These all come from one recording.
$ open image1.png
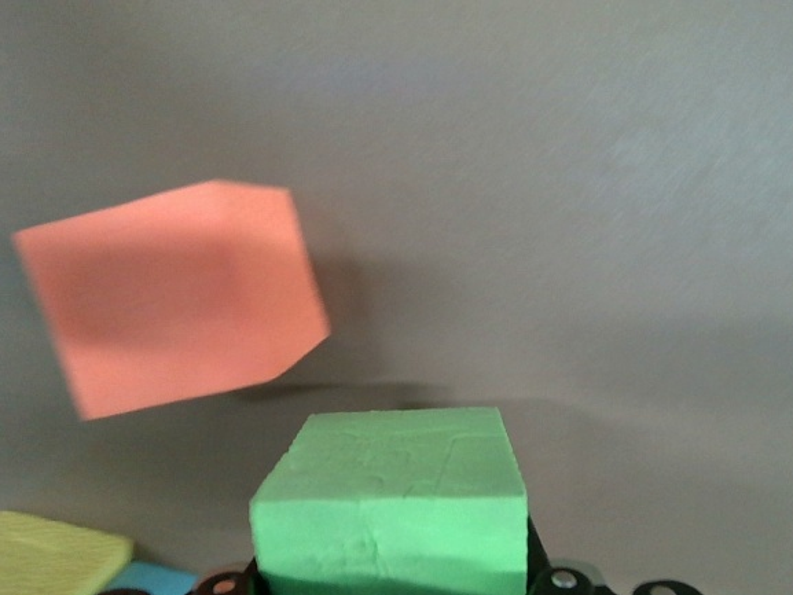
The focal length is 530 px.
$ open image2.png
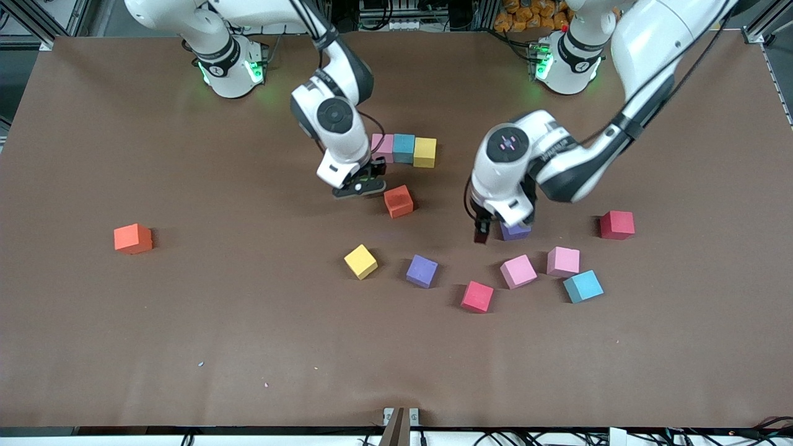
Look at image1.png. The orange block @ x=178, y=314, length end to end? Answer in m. 0.084 meters
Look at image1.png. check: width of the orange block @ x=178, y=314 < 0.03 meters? no
